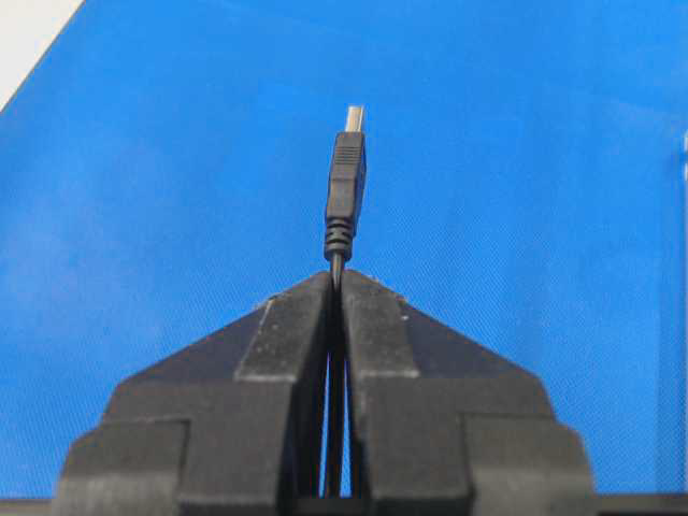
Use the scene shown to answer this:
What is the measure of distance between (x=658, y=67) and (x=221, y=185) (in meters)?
0.217

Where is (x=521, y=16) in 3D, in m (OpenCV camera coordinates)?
(0.094, -0.129, 0.359)

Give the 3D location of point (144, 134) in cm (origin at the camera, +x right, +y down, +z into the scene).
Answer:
(-9.2, -6.3, 32.9)

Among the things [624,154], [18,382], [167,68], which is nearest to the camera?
[18,382]

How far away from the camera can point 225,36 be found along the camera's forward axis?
365 millimetres

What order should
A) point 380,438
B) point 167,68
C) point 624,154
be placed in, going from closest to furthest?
point 380,438 < point 624,154 < point 167,68

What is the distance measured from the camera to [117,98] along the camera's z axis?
13.53 inches

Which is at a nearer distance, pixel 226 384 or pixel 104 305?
pixel 226 384

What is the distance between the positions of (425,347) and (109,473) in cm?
4.5

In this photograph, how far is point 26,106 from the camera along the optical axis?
1.126 ft

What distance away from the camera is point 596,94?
1.081ft

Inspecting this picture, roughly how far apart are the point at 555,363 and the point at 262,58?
0.684 ft

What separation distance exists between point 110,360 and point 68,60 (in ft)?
0.589

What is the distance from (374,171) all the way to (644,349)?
13.2cm

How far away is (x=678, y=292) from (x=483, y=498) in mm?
238

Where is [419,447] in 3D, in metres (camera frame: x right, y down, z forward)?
(0.008, 0.018, 0.071)

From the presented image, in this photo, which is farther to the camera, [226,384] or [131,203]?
[131,203]

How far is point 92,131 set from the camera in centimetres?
33.2

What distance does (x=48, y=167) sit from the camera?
12.63 inches

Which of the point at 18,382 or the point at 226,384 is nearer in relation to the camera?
the point at 226,384

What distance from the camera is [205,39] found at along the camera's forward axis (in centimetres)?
36.5

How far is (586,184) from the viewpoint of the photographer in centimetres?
29.6

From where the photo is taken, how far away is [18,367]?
265 mm
